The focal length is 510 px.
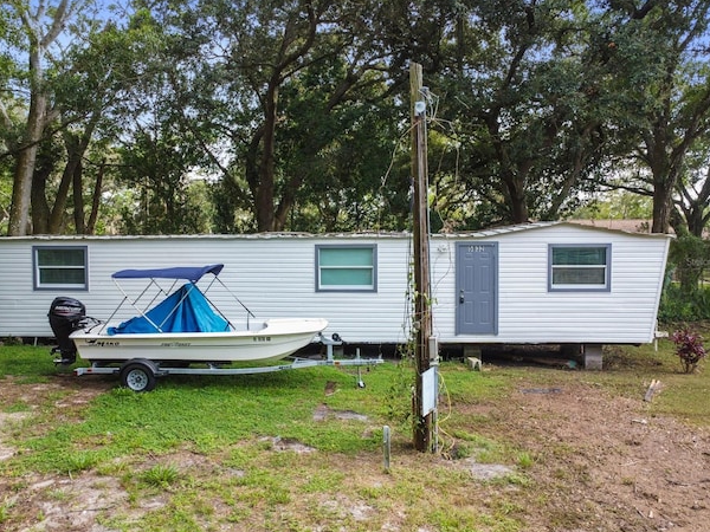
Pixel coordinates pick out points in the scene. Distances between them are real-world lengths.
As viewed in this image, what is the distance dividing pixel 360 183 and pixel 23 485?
12833 mm

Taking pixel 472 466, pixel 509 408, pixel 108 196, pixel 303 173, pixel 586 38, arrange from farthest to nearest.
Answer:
pixel 108 196 > pixel 303 173 > pixel 586 38 > pixel 509 408 > pixel 472 466

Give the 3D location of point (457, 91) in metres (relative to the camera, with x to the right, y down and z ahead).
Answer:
(2.43, -4.15, 12.03)

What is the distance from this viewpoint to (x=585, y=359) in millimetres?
9326

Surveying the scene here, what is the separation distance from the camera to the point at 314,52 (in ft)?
47.2

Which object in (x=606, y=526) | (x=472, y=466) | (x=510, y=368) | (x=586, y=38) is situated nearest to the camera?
(x=606, y=526)

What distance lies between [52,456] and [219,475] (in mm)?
1612

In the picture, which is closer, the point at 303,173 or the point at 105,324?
the point at 105,324

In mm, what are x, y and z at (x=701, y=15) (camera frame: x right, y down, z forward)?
(8304, -6007, 12147)

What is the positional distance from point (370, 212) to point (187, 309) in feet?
37.7

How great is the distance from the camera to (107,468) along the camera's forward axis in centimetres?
431

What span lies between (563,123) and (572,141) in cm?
94

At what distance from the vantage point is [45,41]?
12412 millimetres

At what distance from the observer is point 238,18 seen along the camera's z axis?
11.7 meters

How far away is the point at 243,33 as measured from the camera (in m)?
12.0

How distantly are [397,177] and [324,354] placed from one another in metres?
8.70

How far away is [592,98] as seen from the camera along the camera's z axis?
11.5 m

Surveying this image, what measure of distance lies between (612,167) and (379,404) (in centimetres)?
1487

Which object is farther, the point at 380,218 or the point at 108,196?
the point at 108,196

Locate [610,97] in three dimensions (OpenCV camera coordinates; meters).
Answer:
(5.58, -3.69, 11.09)

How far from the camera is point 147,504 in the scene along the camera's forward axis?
376cm

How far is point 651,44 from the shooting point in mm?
10712

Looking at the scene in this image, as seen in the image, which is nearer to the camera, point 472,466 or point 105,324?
point 472,466
